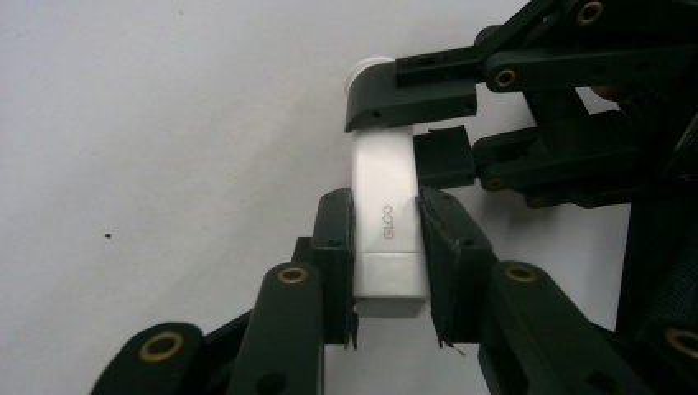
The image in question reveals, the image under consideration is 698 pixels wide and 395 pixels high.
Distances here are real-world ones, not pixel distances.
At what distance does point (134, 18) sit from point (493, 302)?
24.2 cm

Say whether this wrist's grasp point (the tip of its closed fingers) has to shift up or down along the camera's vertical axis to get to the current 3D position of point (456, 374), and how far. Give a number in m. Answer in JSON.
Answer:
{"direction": "down", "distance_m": 0.061}

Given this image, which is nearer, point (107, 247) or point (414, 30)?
point (107, 247)

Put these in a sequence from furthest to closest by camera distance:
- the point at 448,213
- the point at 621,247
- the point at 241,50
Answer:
the point at 241,50, the point at 621,247, the point at 448,213

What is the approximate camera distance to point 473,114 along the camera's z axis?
0.106 metres

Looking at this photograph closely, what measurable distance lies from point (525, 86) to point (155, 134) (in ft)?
0.525

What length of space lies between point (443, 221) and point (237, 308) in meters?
0.095

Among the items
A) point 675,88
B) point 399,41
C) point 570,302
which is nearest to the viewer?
point 570,302

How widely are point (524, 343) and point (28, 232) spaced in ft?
0.580

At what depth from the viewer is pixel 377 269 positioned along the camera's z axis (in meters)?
0.084

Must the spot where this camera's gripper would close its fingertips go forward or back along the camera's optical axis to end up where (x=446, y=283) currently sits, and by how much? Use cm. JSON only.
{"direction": "back", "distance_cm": 4.0}

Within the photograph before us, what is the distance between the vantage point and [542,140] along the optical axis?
0.134 m

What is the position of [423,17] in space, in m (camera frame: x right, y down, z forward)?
(0.052, -0.126, 0.248)

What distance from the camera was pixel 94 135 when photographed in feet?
0.544

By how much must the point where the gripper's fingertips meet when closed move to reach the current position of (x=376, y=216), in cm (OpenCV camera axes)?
(-0.3, -0.3, -2.4)

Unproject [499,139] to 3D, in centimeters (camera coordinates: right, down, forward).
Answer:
(5.9, -2.3, 14.1)

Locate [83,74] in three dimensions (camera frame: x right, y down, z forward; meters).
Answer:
(-0.137, -0.063, 0.182)

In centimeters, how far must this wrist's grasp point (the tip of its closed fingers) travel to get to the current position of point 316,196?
5.9

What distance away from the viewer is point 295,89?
198mm

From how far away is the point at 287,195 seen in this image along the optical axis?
0.543ft

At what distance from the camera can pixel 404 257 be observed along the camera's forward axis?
8.5cm

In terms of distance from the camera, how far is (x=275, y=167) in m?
0.172

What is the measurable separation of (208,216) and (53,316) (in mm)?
63

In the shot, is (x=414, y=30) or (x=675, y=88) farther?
(x=414, y=30)

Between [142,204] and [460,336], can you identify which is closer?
[460,336]

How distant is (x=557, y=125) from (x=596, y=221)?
7.9 centimetres

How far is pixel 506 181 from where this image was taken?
5.24 inches
